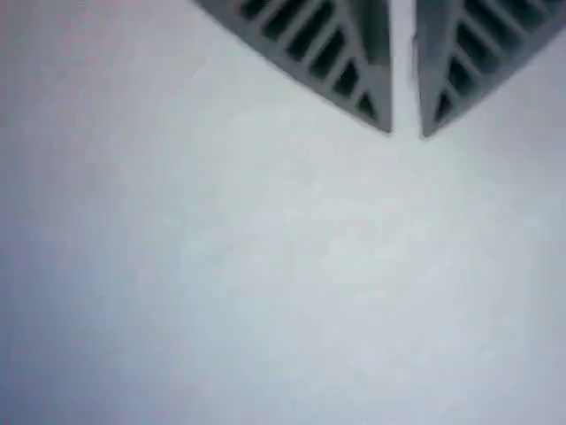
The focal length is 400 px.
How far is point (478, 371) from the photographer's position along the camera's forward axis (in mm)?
143

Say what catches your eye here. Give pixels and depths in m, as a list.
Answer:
- white paper (266, 283): 0.163 m

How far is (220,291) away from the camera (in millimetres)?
163

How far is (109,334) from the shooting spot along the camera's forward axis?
16.0cm

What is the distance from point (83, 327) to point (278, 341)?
79 millimetres

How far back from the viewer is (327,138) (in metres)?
0.186

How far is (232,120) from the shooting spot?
0.637 ft

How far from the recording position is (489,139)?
179 millimetres

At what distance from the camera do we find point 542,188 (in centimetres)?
16.8

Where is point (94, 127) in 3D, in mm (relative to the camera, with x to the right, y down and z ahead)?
(-93, -42, 197)

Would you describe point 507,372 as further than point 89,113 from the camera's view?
No

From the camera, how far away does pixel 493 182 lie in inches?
6.73

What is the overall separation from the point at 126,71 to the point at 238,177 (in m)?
0.082

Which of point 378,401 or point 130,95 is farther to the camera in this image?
point 130,95

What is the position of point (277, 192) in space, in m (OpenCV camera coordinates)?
(-0.002, -0.009, 0.179)

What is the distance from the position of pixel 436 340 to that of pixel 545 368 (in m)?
0.037

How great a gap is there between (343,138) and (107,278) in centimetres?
12.1
